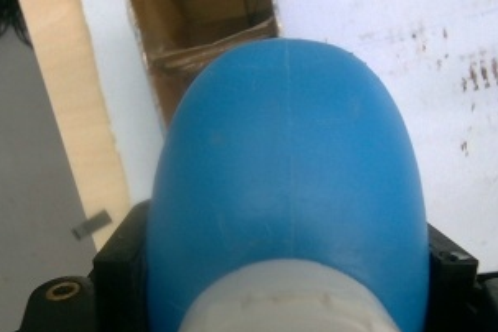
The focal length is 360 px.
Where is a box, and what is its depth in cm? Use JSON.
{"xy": [201, 33], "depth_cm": 41.1}
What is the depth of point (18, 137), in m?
1.224
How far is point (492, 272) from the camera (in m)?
0.437
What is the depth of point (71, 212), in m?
1.259
